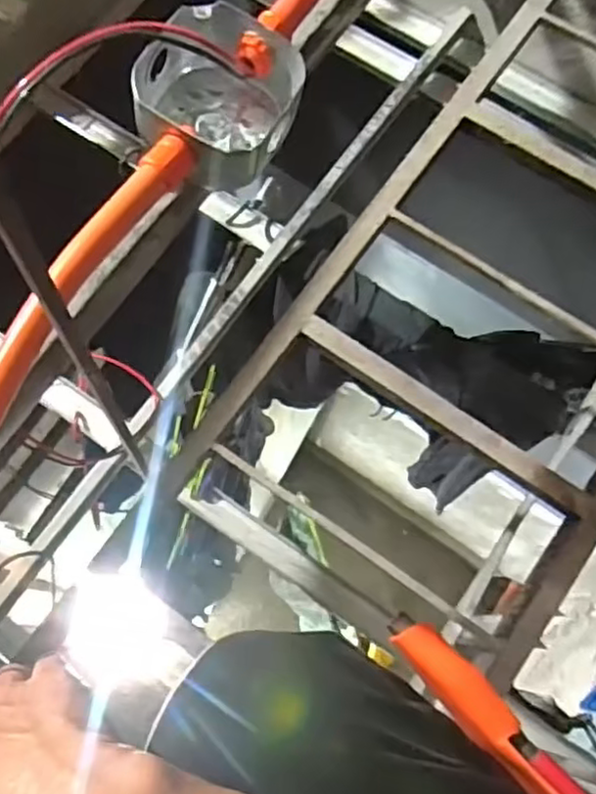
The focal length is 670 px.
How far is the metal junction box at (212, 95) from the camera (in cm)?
41.8
